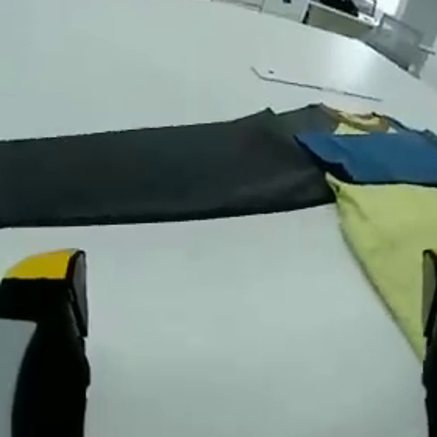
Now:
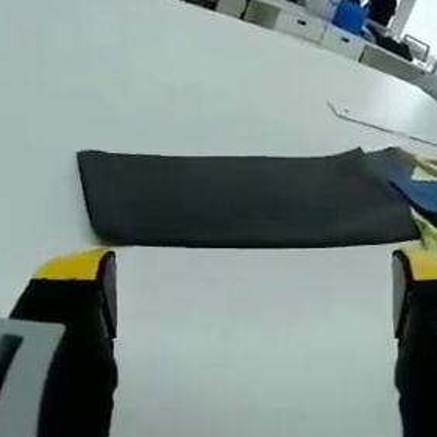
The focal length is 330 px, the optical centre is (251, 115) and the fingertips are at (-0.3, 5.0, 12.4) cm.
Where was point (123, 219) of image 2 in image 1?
[5, 204]
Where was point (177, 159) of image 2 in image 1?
[70, 139]
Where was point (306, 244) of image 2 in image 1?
[212, 212]
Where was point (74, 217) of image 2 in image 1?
out of view
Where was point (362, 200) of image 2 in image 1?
[274, 162]
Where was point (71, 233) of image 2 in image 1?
out of view
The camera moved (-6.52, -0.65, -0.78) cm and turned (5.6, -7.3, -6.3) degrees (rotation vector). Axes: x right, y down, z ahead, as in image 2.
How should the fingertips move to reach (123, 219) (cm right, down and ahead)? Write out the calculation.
In image 1: (5, 204)
Lens distortion: too large to triangulate
Depth ≈ 18.9 cm
Right of the camera ≈ -8.0 cm
Down from the camera ≈ 6.5 cm
Offset = (right, down, depth) − fingertips = (-8.0, 6.5, 18.9) − (-0.3, 5.0, 12.4) = (-7.7, 1.5, 6.5) cm
Between the fingers? no
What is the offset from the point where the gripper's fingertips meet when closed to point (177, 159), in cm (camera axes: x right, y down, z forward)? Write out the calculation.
In image 1: (70, 139)
Lens distortion: too large to triangulate
Depth ≈ 26.9 cm
Right of the camera ≈ -6.2 cm
Down from the camera ≈ 3.7 cm
Offset = (right, down, depth) − fingertips = (-6.2, 3.7, 26.9) − (-0.3, 5.0, 12.4) = (-5.9, -1.3, 14.5) cm
Between the fingers? no
